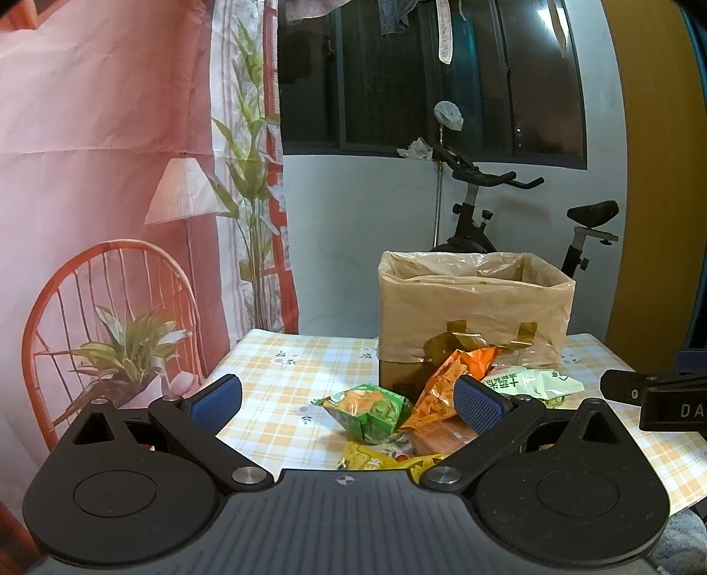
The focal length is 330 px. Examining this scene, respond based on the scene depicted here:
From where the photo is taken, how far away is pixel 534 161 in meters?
1.459

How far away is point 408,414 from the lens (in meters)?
0.431

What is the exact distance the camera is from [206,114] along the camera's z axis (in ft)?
1.901

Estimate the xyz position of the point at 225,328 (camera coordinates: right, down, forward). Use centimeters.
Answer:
(-29.2, 6.9, 75.4)

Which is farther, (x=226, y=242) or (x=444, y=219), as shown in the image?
(x=444, y=219)

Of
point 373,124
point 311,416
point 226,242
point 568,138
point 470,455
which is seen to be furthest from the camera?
point 373,124

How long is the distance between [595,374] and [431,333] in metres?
0.419

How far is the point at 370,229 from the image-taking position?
5.459ft

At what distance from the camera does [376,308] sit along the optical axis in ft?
5.930

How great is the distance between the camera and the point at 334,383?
1.967ft

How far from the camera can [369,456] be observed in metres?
0.340

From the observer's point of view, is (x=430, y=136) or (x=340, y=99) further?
(x=430, y=136)

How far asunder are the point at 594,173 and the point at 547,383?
1384 millimetres

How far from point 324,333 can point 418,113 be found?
1493 mm

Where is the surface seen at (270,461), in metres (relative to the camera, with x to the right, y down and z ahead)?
(-0.108, 0.225, 0.413)

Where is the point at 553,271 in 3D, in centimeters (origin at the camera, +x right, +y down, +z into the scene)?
(34.7, -4.7, 47.5)

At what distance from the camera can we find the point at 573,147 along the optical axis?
123.6 centimetres

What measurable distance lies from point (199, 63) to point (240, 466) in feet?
2.512

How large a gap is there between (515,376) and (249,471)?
0.395 m

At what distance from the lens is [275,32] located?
2.632ft

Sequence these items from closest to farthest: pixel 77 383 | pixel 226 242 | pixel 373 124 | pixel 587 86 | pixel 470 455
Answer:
pixel 470 455, pixel 77 383, pixel 226 242, pixel 587 86, pixel 373 124

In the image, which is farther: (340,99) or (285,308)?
(340,99)

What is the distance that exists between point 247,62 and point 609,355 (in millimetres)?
1186
